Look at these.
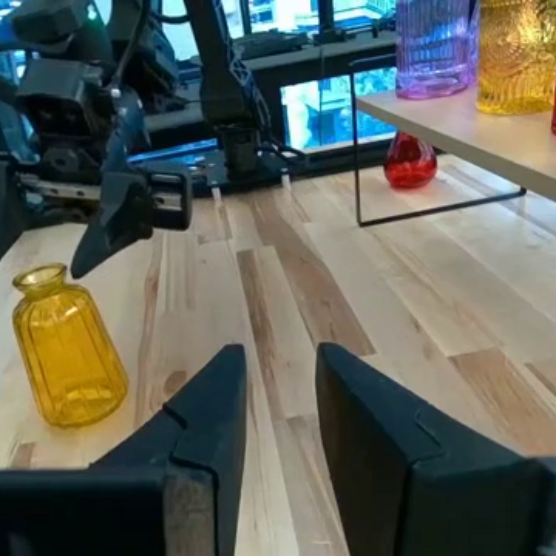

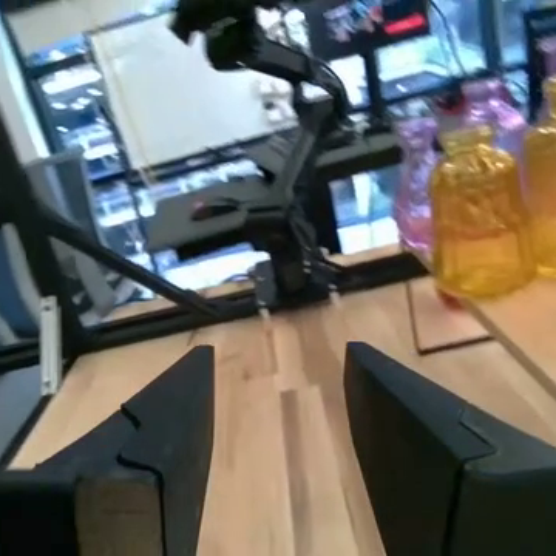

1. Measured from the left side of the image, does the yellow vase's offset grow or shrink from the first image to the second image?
Grow
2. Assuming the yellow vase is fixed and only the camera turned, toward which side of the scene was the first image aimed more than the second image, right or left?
Right
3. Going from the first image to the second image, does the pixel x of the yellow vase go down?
No
